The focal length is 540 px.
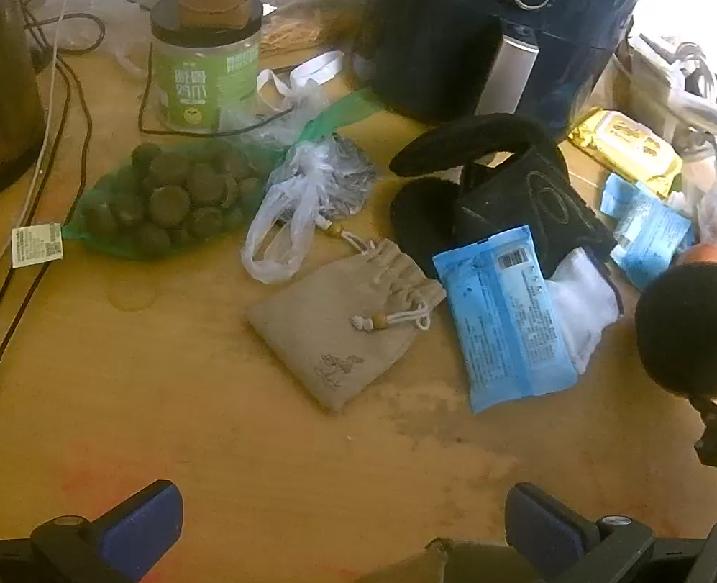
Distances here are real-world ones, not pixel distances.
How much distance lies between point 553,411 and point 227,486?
0.830 feet

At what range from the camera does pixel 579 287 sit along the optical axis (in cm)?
39.9

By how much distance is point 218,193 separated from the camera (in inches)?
15.66

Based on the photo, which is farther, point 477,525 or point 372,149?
point 372,149

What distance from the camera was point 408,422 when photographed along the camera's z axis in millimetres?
366

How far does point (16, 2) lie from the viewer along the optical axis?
33.9 cm

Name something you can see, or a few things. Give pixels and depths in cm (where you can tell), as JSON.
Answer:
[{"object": "box", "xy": [457, 579]}, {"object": "beige drawstring pouch", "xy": [343, 324], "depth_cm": 38.7}, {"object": "light blue wipes pack", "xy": [506, 309], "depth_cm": 38.5}, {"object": "honey-orange wooden table", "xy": [206, 404], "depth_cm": 34.4}]

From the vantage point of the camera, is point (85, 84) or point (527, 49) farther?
point (85, 84)

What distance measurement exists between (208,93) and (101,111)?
13.8cm

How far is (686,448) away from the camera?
402 mm

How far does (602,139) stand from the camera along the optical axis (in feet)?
1.896

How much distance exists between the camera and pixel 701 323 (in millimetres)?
365

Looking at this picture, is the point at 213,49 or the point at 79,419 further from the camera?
the point at 213,49

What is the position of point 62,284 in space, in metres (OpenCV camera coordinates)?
(-0.229, -0.011, 0.370)

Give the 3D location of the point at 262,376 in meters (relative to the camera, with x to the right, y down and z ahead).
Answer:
(-0.067, 0.058, 0.364)

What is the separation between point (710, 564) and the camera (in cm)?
6.8

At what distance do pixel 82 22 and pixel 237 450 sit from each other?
539 mm

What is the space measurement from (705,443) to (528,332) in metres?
0.164
